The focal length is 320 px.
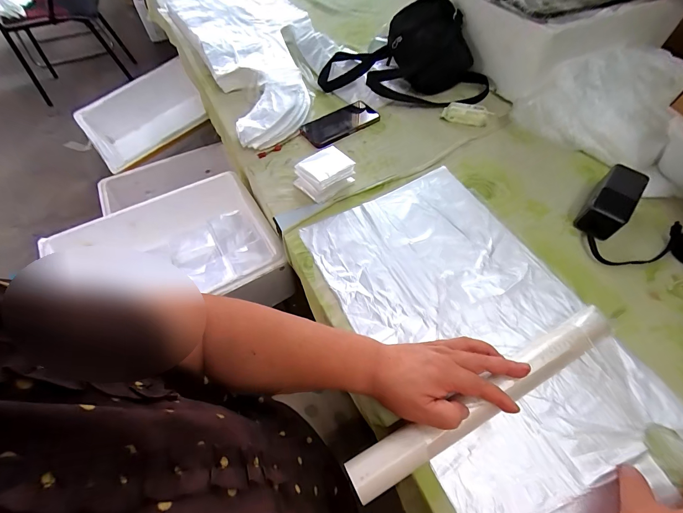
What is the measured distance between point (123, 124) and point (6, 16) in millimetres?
646

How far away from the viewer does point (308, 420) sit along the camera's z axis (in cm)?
45.2

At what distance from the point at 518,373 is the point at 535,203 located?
0.32 m

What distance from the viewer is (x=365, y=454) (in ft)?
1.08

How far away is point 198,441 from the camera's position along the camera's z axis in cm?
21.6

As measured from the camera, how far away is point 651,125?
1.937 ft

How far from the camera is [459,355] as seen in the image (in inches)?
14.20

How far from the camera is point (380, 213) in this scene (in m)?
0.55

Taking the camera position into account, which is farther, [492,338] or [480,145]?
[480,145]

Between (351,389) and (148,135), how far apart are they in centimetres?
166.7

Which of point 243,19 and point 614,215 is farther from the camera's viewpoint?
point 243,19

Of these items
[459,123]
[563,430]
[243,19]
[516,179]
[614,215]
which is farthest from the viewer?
[243,19]

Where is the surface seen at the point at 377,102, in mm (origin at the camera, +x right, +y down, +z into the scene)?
(81, -347, 714)

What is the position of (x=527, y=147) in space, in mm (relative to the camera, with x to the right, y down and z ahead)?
(363, -213, 615)

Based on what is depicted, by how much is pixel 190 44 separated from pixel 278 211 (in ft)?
2.30

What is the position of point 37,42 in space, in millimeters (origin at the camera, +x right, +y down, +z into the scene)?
(-1744, -1226, 1814)

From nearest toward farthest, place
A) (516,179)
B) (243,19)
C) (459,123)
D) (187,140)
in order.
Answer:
(516,179)
(459,123)
(243,19)
(187,140)

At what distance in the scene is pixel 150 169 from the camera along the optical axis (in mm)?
1235

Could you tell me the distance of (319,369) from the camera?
1.138 ft

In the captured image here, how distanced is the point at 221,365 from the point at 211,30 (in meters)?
0.96

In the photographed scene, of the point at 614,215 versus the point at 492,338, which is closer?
the point at 492,338

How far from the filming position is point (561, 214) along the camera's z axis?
52.6 cm

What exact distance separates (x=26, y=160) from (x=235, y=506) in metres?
2.07
